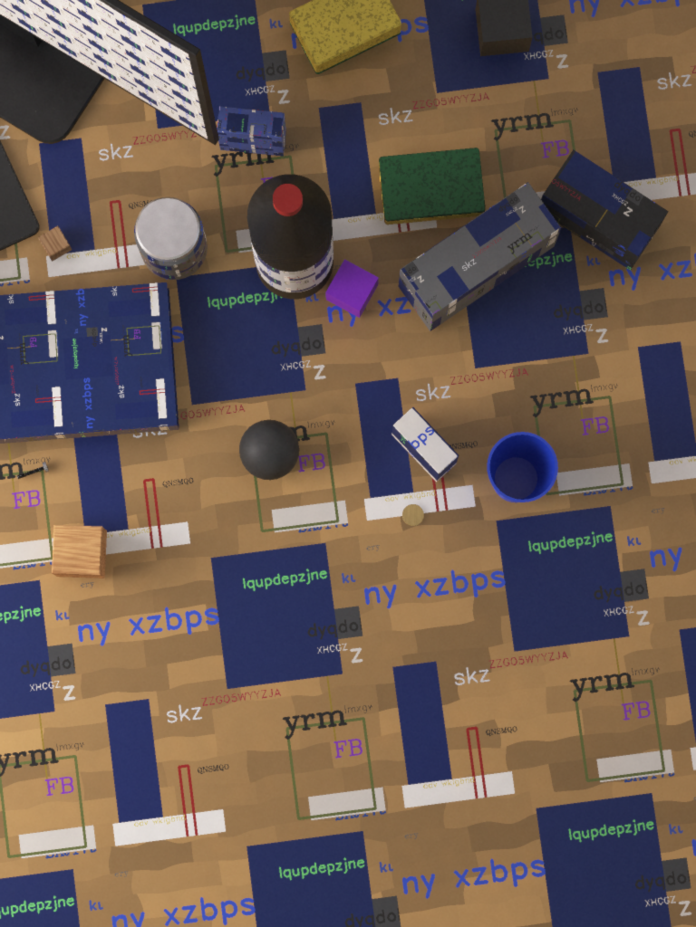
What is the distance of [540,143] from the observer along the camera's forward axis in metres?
2.83

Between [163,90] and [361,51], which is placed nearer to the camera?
[163,90]

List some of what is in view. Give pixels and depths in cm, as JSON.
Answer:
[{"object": "jar", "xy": [170, 238], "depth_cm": 270.8}, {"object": "box", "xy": [603, 209], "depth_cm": 274.2}]

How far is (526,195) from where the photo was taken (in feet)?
8.92

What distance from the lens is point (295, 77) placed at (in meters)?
2.84

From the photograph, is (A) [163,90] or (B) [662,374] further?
(B) [662,374]

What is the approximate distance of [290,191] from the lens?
8.216ft

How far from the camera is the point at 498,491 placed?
2.67 metres

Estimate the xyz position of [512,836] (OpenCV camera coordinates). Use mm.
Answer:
(181, 409, 2733)

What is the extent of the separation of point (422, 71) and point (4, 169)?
0.49 metres

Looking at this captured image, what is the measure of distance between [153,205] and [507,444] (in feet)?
1.53

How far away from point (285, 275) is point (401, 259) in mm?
190

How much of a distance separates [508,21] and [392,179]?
219 mm

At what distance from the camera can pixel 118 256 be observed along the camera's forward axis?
2813 mm

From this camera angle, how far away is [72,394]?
275.9 centimetres

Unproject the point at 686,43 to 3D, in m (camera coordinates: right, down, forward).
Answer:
(0.386, -0.480, 2.842)

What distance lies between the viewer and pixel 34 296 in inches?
109.14
